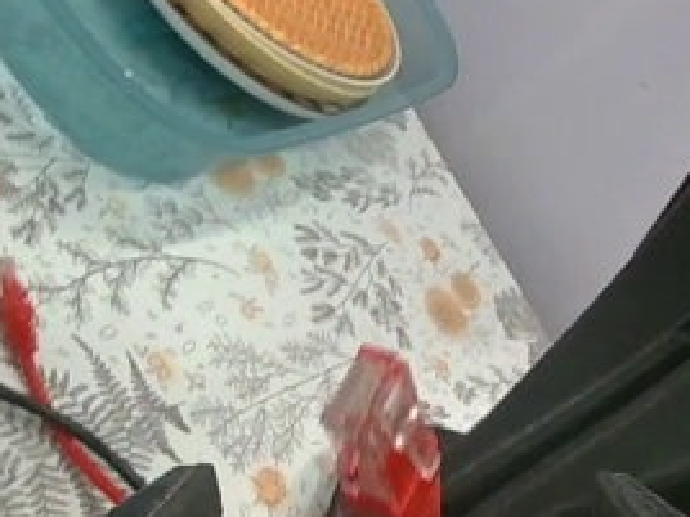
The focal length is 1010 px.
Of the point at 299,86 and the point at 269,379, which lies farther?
the point at 299,86

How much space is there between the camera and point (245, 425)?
51.5 centimetres

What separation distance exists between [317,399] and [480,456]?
0.405 metres

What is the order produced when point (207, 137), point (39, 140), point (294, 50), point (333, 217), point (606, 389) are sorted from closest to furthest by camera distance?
1. point (606, 389)
2. point (207, 137)
3. point (39, 140)
4. point (294, 50)
5. point (333, 217)

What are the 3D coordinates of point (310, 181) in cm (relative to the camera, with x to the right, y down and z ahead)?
(-2.2, -4.9, 67.6)

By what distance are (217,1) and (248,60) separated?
0.126 feet

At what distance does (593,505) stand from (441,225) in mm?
623

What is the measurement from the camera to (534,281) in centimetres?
82.6

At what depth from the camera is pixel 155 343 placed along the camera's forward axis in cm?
50.6

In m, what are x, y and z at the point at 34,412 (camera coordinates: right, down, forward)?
(-0.132, 0.066, 0.435)

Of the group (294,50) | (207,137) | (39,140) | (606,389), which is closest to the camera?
(606,389)

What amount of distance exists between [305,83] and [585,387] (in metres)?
0.497

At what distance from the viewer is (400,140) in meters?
0.786

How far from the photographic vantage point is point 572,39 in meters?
0.793

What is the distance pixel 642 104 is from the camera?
0.762 meters

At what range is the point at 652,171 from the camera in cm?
76.2

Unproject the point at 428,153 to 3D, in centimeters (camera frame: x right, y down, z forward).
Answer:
(6.7, -8.2, 80.8)

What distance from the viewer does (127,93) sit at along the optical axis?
47.2 centimetres

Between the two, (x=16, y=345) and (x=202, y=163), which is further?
(x=202, y=163)

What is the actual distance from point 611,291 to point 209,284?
0.403 meters

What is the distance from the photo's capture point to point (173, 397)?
0.494 metres

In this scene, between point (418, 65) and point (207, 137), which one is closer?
point (207, 137)

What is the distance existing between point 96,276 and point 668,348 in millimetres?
387
